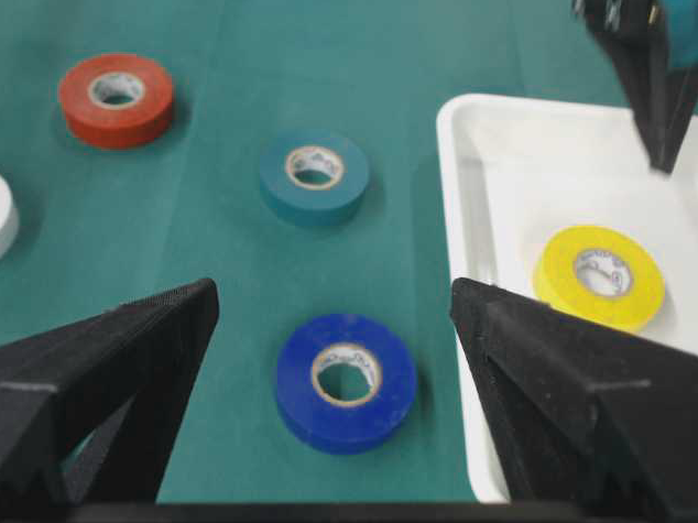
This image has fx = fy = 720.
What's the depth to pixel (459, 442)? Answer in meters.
0.370
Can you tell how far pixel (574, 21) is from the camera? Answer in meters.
0.608
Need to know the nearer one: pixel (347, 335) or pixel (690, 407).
pixel (690, 407)
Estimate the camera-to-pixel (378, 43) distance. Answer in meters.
0.555
